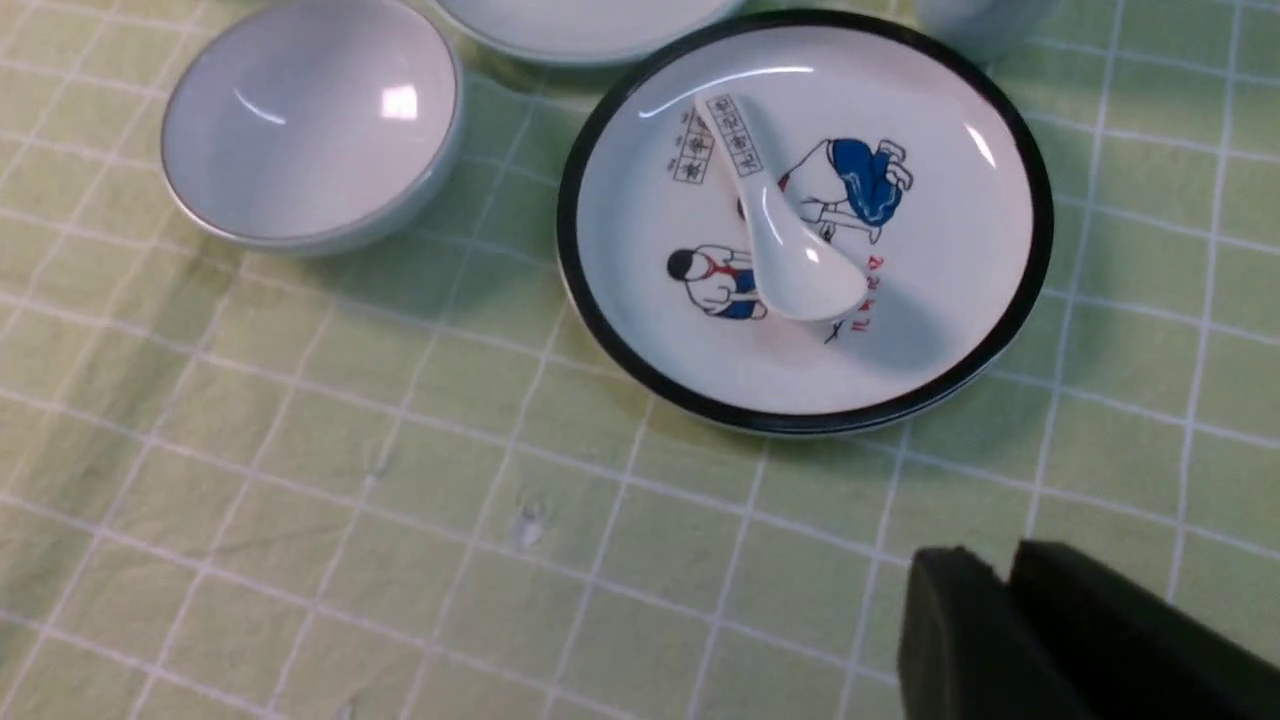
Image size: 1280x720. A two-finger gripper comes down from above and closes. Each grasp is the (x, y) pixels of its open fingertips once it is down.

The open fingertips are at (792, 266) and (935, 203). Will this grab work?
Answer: No

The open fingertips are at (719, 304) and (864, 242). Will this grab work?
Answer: Yes

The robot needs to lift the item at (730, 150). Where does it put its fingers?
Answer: [[714, 237], [810, 192]]

